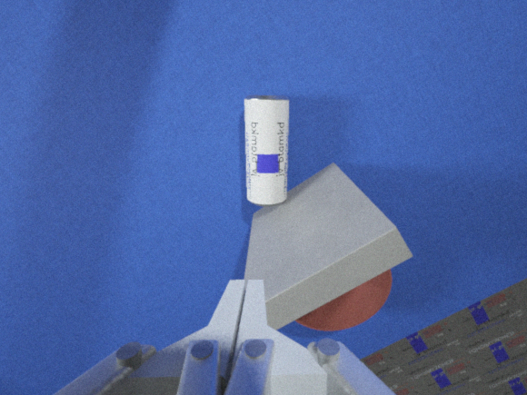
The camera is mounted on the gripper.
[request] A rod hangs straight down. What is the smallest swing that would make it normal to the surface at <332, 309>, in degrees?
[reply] 81
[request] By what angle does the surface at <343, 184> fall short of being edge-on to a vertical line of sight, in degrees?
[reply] 0
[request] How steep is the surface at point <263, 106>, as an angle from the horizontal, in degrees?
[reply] 7
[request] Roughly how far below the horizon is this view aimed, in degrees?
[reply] 69
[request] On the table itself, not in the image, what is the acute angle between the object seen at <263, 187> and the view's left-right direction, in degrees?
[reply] 90
